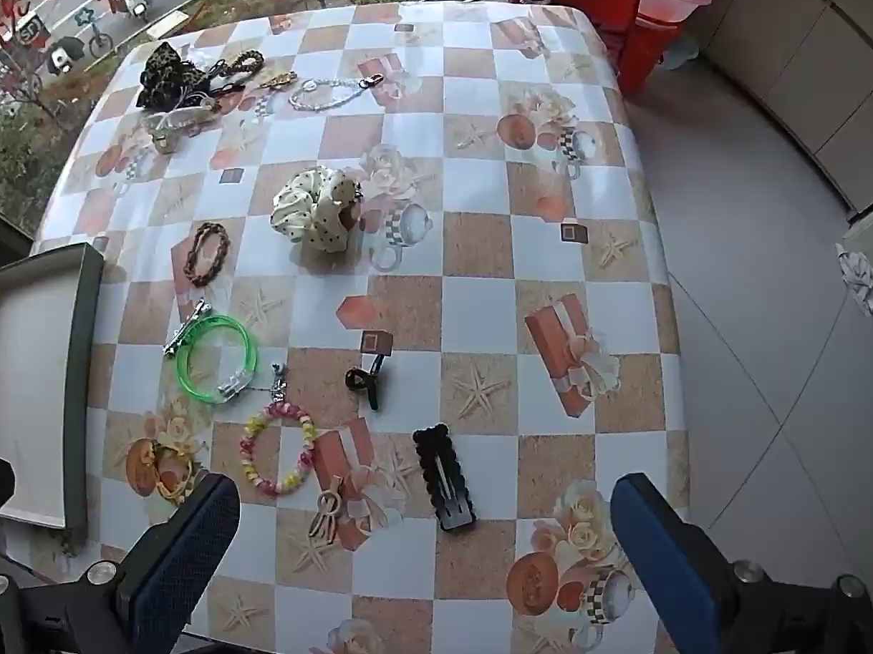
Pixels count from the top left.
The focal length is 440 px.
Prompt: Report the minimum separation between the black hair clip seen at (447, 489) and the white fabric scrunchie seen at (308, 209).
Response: 16.5cm

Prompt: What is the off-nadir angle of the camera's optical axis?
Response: 18 degrees

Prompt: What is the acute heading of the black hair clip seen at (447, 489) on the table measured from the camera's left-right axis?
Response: 71 degrees

